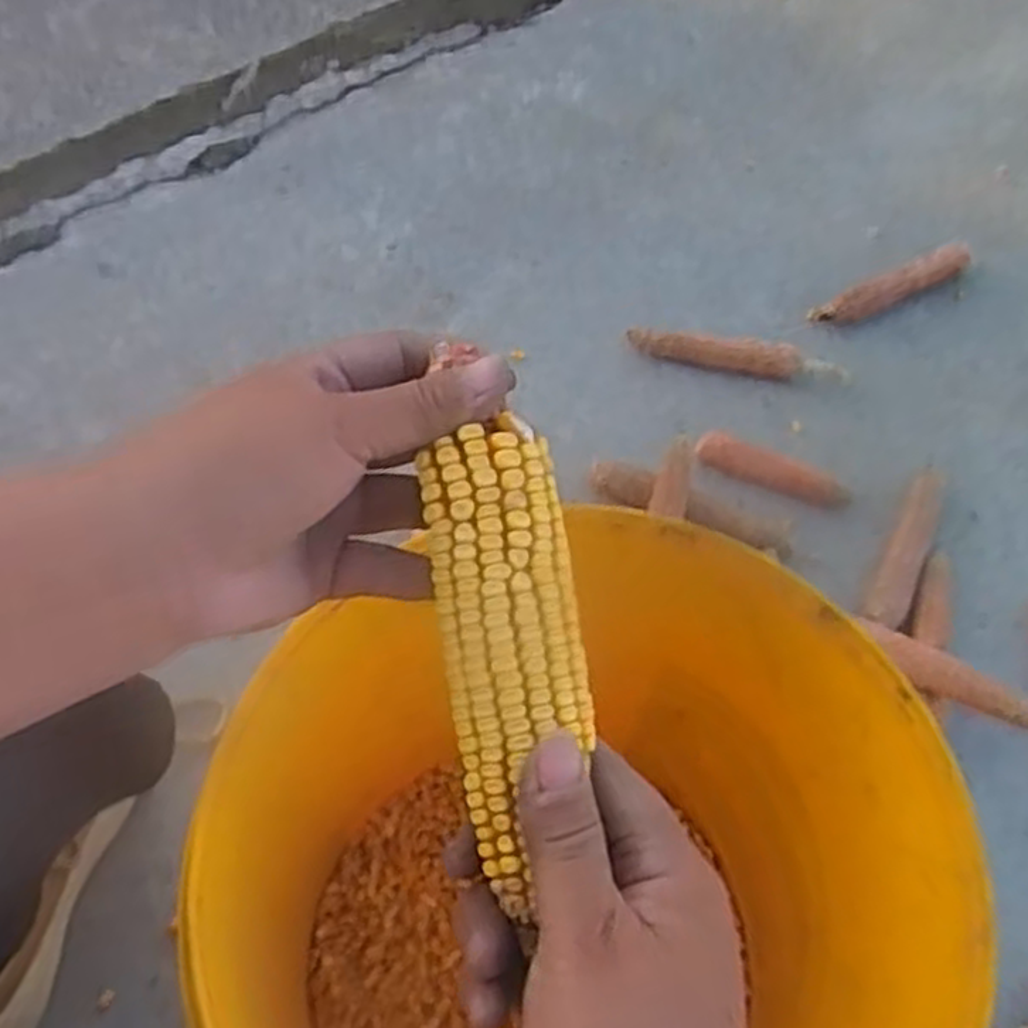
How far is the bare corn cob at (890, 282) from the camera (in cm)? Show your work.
Edges: (814, 322), (969, 250)
True span ~ 16.9 cm
Span in the image = sqrt((969 - 814)**2 + (322 - 250)**2) = 171 px
Focal length ~ 1030 px
Depth = focal length * true span / span in the image = 1030 * 16.9 / 171 = 101.8 cm
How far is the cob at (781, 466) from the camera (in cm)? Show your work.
Edges: (696, 444), (850, 497)
True span ~ 14.0 cm
Span in the image = sqrt((850 - 696)**2 + (497 - 444)**2) = 163 px
Depth = focal length * true span / span in the image = 1030 * 14.0 / 163 = 88.5 cm
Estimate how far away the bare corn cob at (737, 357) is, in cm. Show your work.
Edges: (628, 341), (844, 371)
True span ~ 20.2 cm
Span in the image = sqrt((844 - 628)**2 + (371 - 341)**2) = 218 px
Depth = focal length * true span / span in the image = 1030 * 20.2 / 218 = 95.4 cm
